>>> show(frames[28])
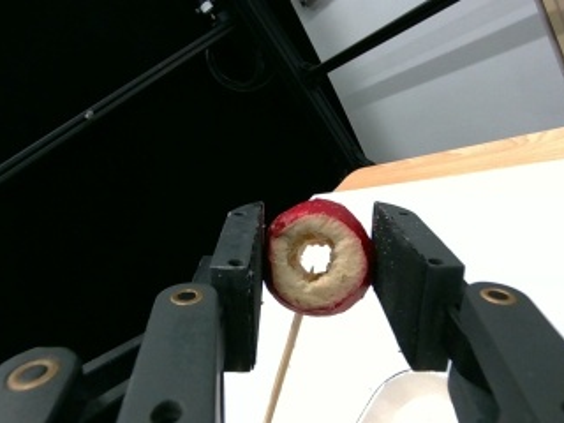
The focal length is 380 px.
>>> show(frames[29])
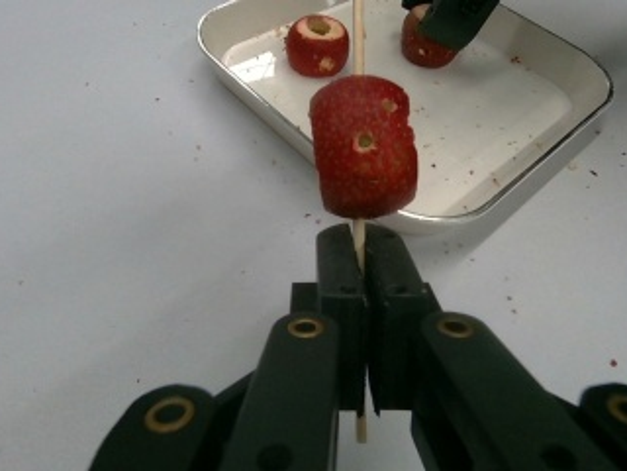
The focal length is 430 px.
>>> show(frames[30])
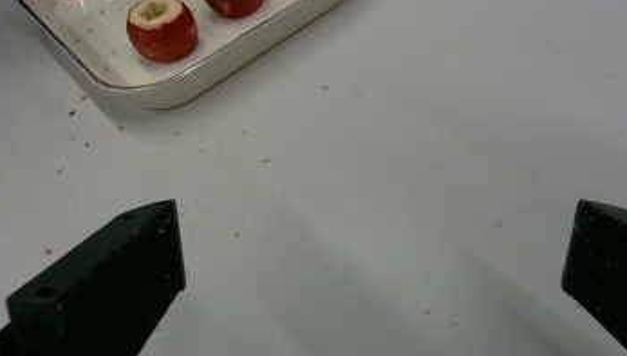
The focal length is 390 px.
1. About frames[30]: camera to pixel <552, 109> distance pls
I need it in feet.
0.5 feet
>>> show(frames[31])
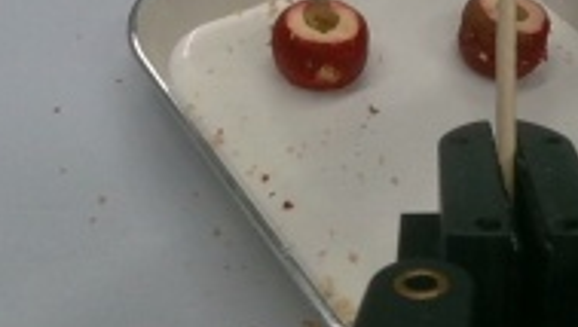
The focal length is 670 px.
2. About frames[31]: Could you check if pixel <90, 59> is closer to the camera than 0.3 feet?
no
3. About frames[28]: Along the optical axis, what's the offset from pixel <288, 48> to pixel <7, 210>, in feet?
-1.1 feet
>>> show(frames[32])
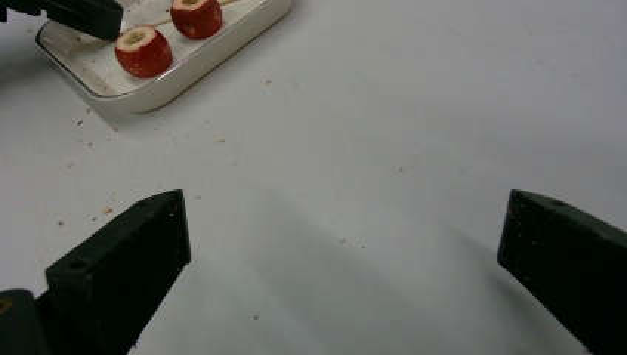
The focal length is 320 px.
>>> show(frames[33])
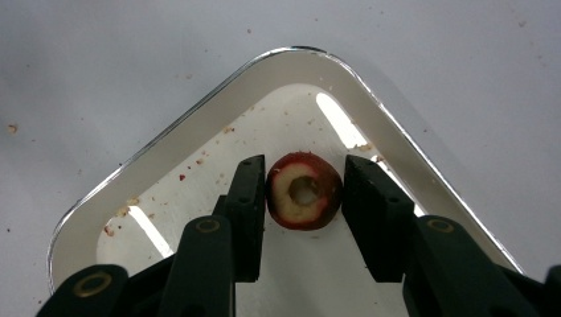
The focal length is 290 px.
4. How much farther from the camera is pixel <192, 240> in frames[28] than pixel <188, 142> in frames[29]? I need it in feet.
3.7 feet
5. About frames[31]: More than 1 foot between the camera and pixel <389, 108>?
no
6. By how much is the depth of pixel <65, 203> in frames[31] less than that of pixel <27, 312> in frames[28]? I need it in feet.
2.8 feet
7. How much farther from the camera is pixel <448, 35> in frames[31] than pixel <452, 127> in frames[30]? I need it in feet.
0.2 feet
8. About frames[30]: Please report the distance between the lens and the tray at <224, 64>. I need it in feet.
0.6 feet
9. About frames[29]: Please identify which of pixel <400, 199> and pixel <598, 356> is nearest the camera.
pixel <400, 199>
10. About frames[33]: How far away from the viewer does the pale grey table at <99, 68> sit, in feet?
0.5 feet
